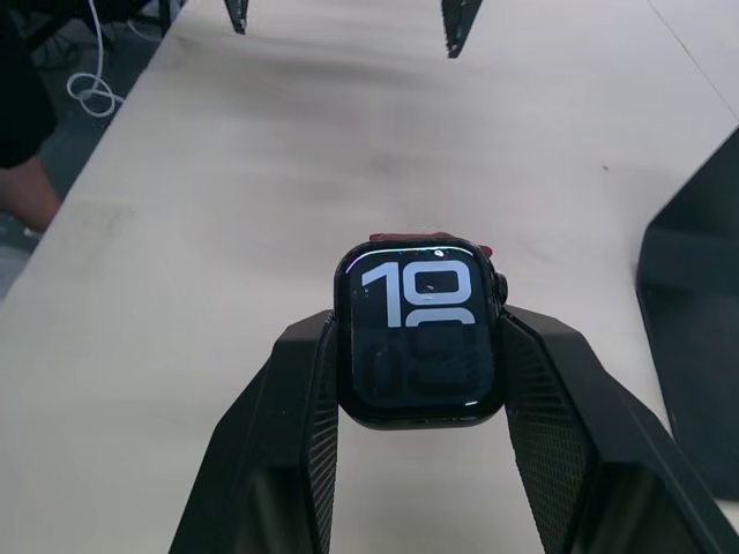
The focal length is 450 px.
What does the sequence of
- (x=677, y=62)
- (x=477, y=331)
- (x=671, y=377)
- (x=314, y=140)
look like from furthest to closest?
(x=677, y=62), (x=314, y=140), (x=671, y=377), (x=477, y=331)

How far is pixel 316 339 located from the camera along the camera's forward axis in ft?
0.27

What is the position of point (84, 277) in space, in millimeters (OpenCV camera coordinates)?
(-114, 0, 180)

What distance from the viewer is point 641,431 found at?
0.197 ft

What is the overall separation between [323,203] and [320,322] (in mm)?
130

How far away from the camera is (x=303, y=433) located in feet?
0.20

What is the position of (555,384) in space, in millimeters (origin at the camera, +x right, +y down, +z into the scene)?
(27, 16, 67)

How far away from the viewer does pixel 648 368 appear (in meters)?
0.18

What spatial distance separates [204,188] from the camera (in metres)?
0.21

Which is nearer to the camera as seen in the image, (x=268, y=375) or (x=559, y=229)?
(x=268, y=375)

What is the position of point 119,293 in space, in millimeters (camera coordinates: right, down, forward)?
(-98, 6, 177)

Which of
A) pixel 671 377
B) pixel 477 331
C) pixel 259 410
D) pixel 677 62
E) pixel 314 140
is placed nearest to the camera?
pixel 259 410

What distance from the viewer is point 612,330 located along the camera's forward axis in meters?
0.19

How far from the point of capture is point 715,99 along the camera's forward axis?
314mm

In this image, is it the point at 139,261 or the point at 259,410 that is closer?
the point at 259,410

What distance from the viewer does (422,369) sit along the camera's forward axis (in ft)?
0.29

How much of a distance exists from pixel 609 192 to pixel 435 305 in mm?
194

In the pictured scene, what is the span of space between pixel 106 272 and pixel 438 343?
0.497 feet

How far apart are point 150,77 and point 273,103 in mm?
74

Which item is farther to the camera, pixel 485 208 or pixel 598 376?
pixel 485 208

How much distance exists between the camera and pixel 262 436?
61 mm

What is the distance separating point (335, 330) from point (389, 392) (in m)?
0.02

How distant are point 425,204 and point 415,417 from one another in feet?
0.49
